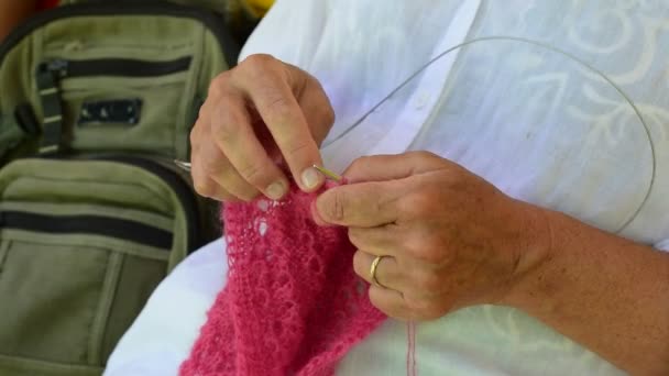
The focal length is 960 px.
| the backpack zipper at pixel (114, 67) distance to camera | 96.5 centimetres |
| Distance (the knitting needle at pixel (319, 168), the backpack zipper at pixel (114, 67)) | 42.8 centimetres |
| measured distance the spot at pixel (415, 4) to the spot at pixel (468, 15) | 4.2 centimetres |
| the knitting needle at pixel (319, 168) depth (from camera) | 61.0 centimetres |
